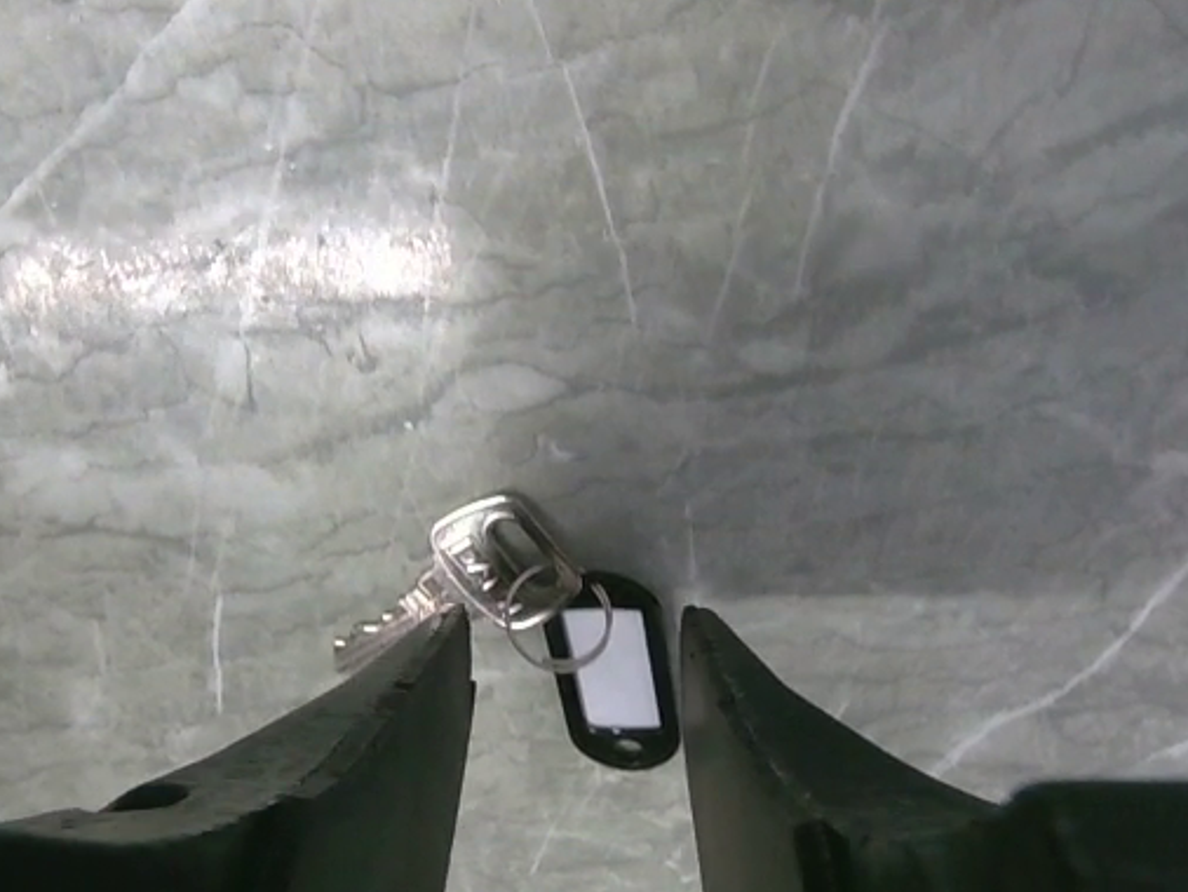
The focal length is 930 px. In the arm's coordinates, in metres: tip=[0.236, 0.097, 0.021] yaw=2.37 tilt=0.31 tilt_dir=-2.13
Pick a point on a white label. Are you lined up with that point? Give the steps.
White label: pixel (613, 670)
Spot straight below the gripper: (578, 585)
Error right in the picture ≈ 0.006 m
Error up in the picture ≈ -0.021 m
Picture right, in the arm's axes = (cos(yaw), sin(yaw)) = (cos(2.37), sin(2.37)) = (-0.717, 0.697)
Picture up, in the arm's axes = (-sin(yaw), cos(yaw)) = (-0.697, -0.717)
Move = error right × picture right + error up × picture up = 0.006 × (-0.717, 0.697) + (-0.021) × (-0.697, -0.717) = (0.010, 0.019) m
New position = tip + move = (0.236, 0.097) + (0.010, 0.019) = (0.246, 0.116) m
Length of the move = √(0.010² + 0.019²) = 0.021 m
Lined up (within 0.02 m)? 0.021 ≥ 0.02, so no
